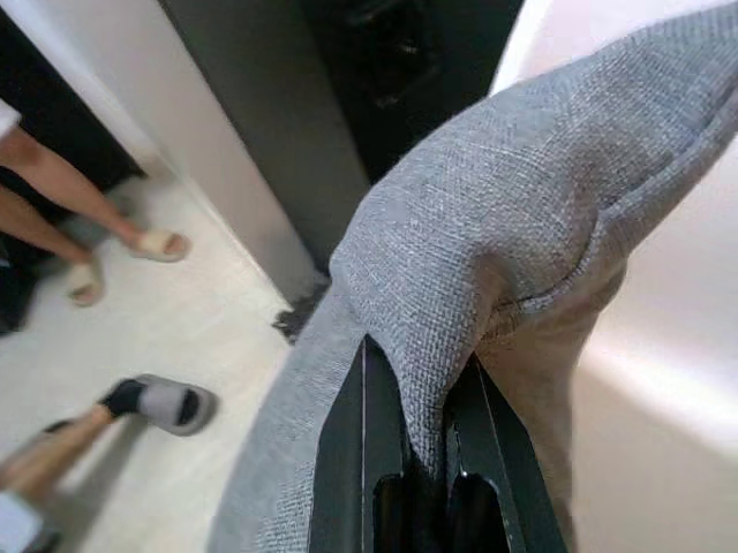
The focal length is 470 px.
* **Euclidean distance point (298, 254) to the fabric at (484, 230):** 87.4 cm.
* **line length point (164, 411) to point (720, 30):** 104.6 cm.
* **depth reading for the fabric at (484, 230):** 8.0 cm.
* **point (509, 186) distance to camera:** 8.2 cm.
* **depth to point (571, 78):** 9.2 cm.
* **straight-line distance point (108, 492) to point (509, 186):** 107.8 cm.
